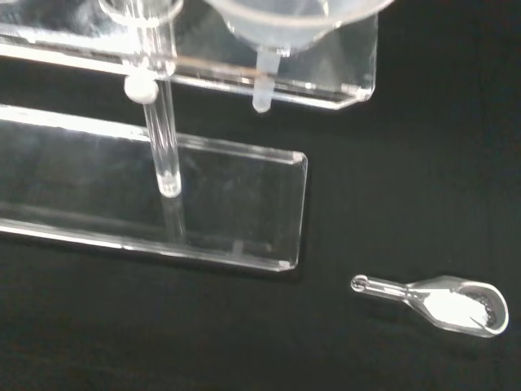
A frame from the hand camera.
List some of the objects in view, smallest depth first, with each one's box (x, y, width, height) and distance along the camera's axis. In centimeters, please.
- white plastic funnel: [206, 0, 188, 112], 16.9 cm
- white powder: [424, 291, 64, 37], 34.3 cm
- glass weighing scoop: [351, 275, 158, 63], 34.4 cm
- clear acrylic rack: [0, 0, 392, 271], 36.9 cm

